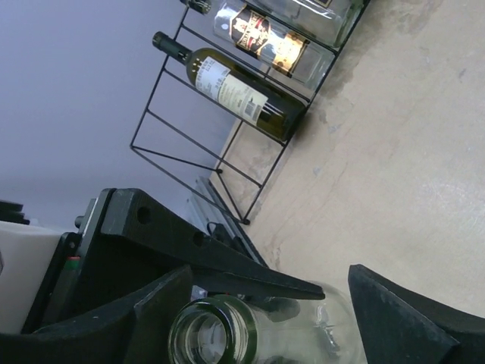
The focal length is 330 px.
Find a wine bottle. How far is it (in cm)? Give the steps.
Location: (261, 37)
Edge pixels: (259, 59), (279, 24)
Size in the image = sqrt((279 - 259)**2 + (59 - 24)**2) = 40 px
Physical size ~ 6.1 cm
Depth = focal length * physical size / size in the image = 330 * 6.1 / 40 = 50.3 cm
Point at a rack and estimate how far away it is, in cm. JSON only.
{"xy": [239, 214], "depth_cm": 66.2}
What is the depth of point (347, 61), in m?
0.520
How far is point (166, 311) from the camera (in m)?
0.107
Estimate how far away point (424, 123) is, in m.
0.387
